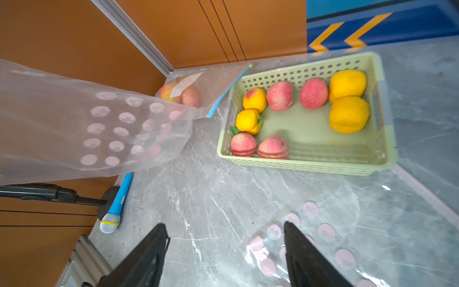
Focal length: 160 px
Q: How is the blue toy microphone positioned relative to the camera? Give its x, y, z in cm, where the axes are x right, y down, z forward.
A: [-35.1, 22.9, 50.4]
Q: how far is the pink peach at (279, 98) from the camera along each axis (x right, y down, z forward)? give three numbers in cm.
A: [12.8, -9.1, 37.2]
